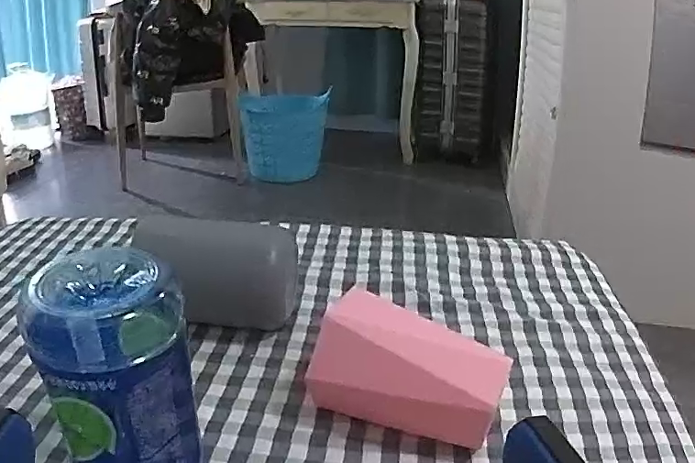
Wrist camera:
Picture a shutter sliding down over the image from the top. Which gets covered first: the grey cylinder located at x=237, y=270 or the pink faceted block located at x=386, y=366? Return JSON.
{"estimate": "the grey cylinder"}
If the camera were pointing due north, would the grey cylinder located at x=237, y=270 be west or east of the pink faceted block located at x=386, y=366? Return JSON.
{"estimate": "west"}
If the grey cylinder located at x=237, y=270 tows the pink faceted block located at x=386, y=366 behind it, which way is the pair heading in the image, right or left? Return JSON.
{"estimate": "left"}
